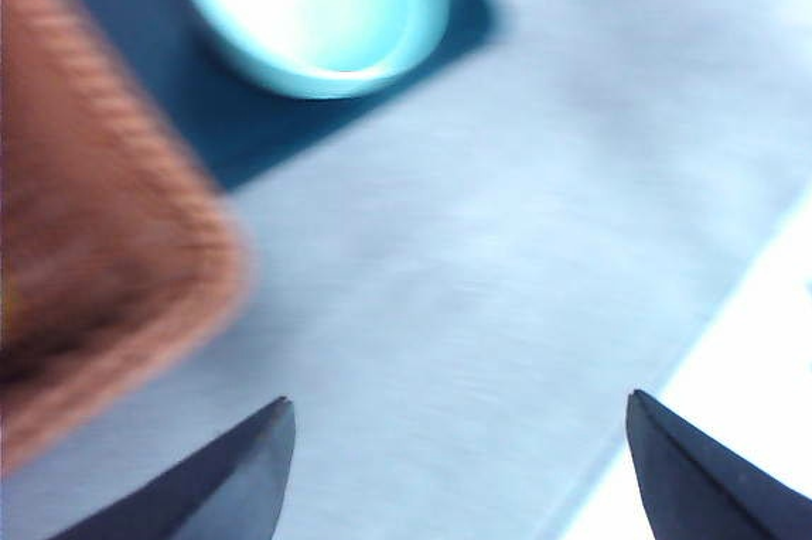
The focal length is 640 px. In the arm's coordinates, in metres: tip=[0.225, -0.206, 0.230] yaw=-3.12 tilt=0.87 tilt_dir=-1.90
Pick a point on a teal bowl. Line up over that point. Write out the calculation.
Teal bowl: at (321, 9)
Where the gripper would land: (296, 502)
Error right in the image: about -0.018 m (as if seen from straight overhead; perspective puts the point's pixel right of the landing spot)
Error up in the image: about 0.272 m
Image right, in the arm's axes = (cos(yaw), sin(yaw)) = (cos(-3.12), sin(-3.12)) = (-1.000, -0.022)
Image up, in the arm's axes = (-sin(yaw), cos(yaw)) = (0.022, -1.000)
Move = error right * image right + error up * image up = -0.018 * (-1.000, -0.022) + 0.272 * (0.022, -1.000) = (0.024, -0.272) m
Goal = tip + move = (0.225, -0.206) + (0.024, -0.272) = (0.249, -0.478) m
Distance to move = sqrt(0.024^2 + (-0.272)^2) = 0.273 m
Lined up before moving (within 0.02 m)? 0.273 >= 0.02, so no
